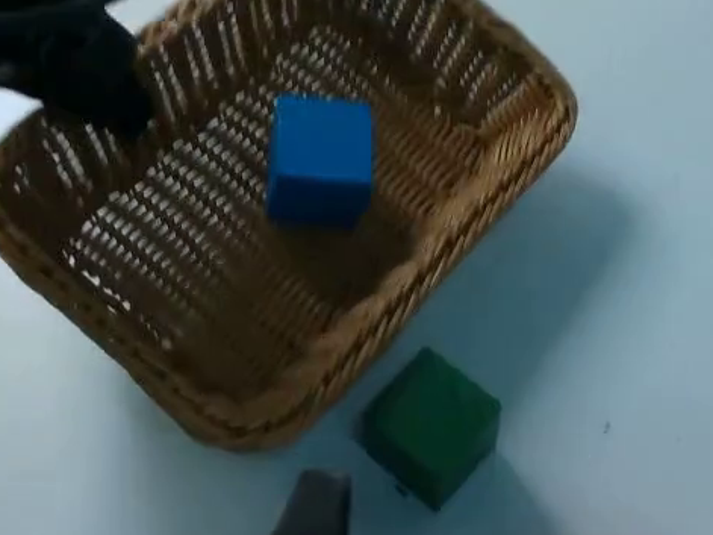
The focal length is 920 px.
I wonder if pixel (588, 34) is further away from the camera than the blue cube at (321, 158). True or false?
true
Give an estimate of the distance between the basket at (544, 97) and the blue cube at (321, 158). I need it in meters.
0.131 meters
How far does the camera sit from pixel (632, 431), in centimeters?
48.6 centimeters
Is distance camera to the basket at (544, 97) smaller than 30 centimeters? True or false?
false
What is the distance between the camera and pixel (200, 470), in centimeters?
48.2 centimeters
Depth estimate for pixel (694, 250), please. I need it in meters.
0.543 meters
